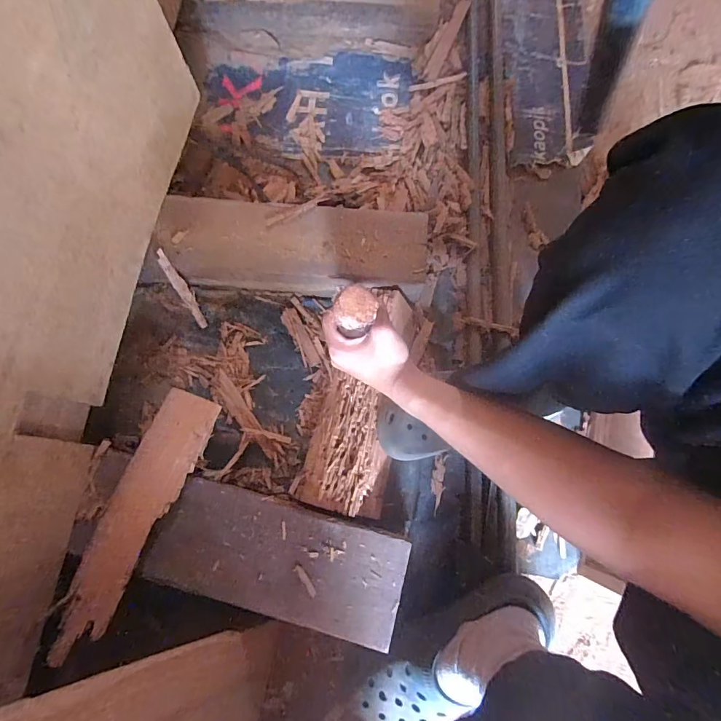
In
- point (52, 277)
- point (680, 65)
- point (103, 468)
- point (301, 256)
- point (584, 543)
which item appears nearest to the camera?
point (584, 543)

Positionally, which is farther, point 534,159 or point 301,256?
point 534,159

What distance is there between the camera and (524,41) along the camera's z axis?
77.8 centimetres

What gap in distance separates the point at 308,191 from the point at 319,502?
50.2 cm

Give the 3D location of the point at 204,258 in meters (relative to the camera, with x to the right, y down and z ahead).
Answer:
(-0.219, -0.143, 0.589)

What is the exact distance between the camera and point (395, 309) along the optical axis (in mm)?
581

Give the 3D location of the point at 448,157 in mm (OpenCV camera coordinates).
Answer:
(146, -334, 693)

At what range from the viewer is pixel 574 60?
77.5cm

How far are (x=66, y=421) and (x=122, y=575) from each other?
0.179 metres

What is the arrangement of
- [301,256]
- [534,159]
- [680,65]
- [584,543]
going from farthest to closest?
[680,65]
[534,159]
[301,256]
[584,543]

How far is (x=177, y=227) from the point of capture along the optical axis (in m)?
0.596

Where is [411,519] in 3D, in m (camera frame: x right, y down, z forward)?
(0.067, 0.207, 0.547)

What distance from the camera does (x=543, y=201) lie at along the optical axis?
68.8cm

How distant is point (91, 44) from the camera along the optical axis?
0.450 meters

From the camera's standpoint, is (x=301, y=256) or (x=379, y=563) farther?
(x=301, y=256)

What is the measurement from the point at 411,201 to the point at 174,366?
17.43 inches

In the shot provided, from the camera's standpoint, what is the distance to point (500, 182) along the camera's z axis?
27.41 inches

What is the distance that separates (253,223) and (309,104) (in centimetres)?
31.4

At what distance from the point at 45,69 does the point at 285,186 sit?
35.4 centimetres

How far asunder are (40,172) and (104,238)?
0.320ft

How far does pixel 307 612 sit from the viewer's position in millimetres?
458

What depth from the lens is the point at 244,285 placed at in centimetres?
62.7

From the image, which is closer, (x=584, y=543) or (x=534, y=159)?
(x=584, y=543)
